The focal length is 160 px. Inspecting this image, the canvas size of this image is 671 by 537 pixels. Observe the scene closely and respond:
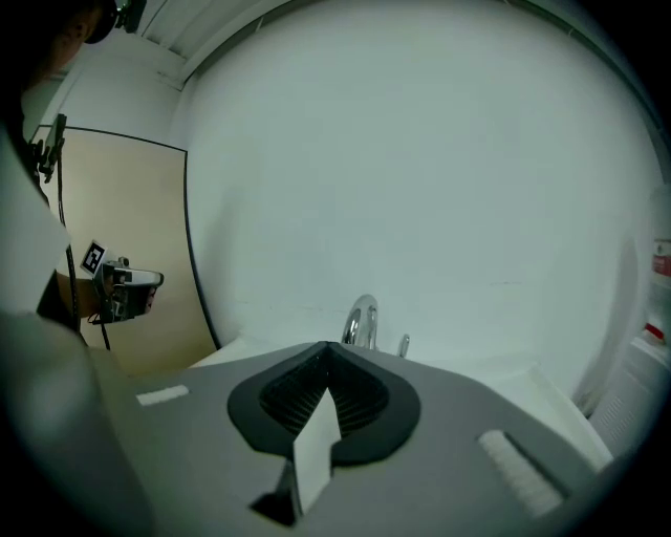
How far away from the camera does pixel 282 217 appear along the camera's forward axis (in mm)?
471

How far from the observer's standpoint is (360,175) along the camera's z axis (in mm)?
378

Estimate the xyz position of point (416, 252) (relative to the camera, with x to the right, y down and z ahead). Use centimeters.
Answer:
(21.1, -3.2, 35.7)

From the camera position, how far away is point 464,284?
32.2 cm

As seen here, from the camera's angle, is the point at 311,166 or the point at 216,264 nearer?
the point at 311,166

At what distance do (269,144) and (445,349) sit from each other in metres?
0.851

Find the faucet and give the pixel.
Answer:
[362,320]

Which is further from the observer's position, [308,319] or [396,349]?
[308,319]

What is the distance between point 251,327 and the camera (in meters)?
0.581

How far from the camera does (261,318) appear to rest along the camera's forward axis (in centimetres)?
55.2

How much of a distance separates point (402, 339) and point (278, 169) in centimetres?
63.5

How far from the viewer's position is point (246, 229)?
0.527 m

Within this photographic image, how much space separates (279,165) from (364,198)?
0.305m

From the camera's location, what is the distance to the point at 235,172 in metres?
0.522

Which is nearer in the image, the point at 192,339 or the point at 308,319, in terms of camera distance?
the point at 308,319

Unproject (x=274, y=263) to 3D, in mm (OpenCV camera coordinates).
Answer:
(-183, -5, 501)

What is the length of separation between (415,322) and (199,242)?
948 millimetres

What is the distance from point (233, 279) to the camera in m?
0.583
